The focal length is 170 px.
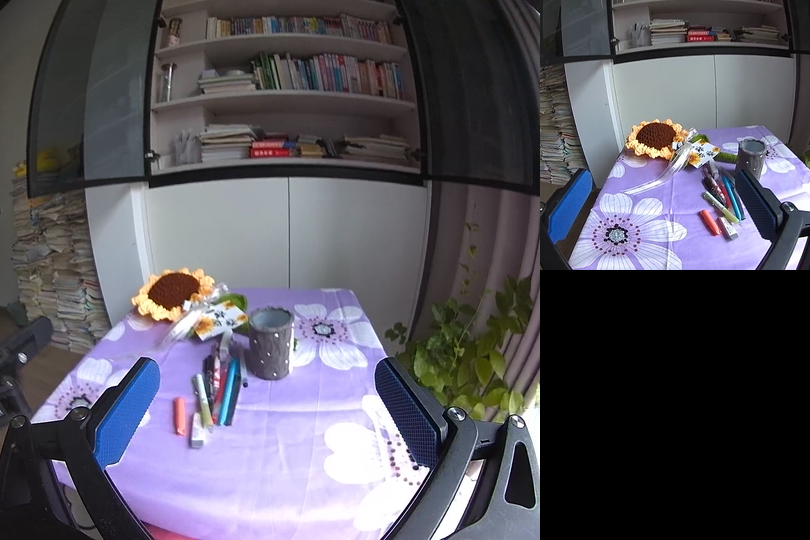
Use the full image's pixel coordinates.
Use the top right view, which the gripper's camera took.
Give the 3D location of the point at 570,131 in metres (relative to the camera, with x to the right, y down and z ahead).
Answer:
(-0.662, -0.011, 0.948)

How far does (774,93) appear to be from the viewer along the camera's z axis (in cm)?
85.7

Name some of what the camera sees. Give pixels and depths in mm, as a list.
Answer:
- orange marker (710, 222): 295 mm
- grey pen holder (751, 162): 354 mm
- crocheted sunflower (658, 136): 532 mm
- grey eraser (727, 228): 276 mm
- purple flowered tablecloth (659, 207): 351 mm

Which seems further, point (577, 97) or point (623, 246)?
point (577, 97)

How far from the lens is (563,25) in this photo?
14.50 inches

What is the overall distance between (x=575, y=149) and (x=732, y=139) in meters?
0.97

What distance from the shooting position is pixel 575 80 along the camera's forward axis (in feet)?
2.41

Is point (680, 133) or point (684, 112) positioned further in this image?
point (684, 112)

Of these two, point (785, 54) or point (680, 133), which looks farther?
point (785, 54)

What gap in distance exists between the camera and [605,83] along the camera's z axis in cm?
75.1

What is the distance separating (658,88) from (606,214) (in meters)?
0.66

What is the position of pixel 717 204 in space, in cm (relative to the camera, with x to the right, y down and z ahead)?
(9.1, 14.8, 33.2)

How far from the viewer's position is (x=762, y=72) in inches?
31.73

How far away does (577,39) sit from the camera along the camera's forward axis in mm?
461

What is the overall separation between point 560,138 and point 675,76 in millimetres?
860

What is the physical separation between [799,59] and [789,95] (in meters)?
0.25

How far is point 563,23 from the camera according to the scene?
0.37 m

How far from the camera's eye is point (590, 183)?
104 millimetres
